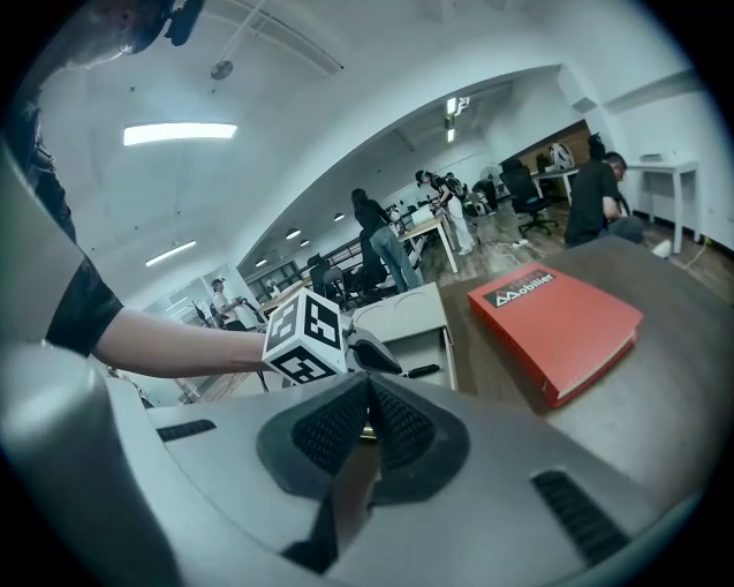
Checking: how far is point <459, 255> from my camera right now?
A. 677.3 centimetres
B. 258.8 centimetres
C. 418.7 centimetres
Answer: B.
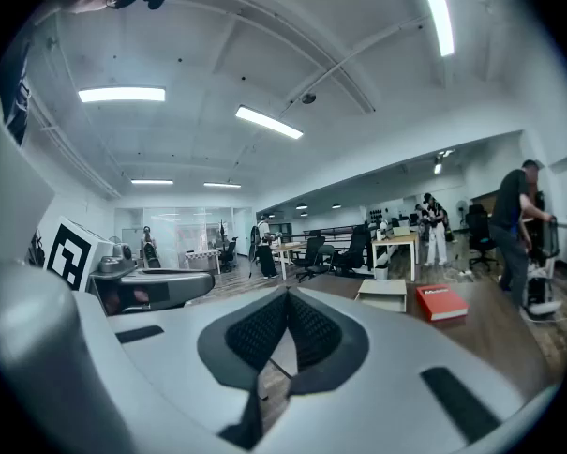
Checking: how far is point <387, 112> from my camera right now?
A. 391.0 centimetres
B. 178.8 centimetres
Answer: B.
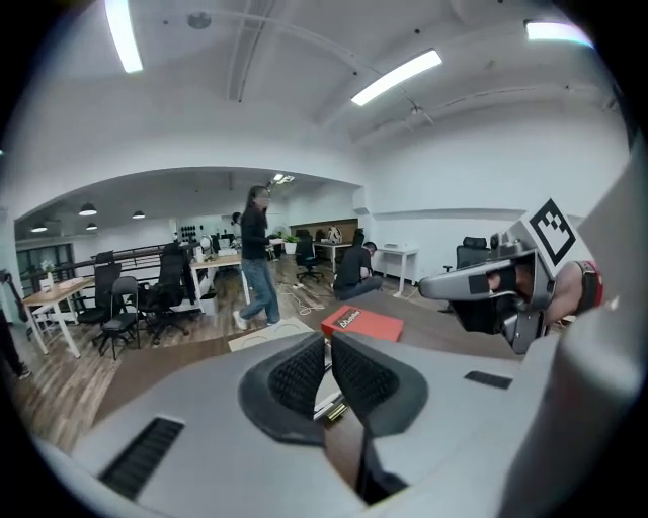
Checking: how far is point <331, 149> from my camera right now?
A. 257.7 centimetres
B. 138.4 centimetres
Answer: A.
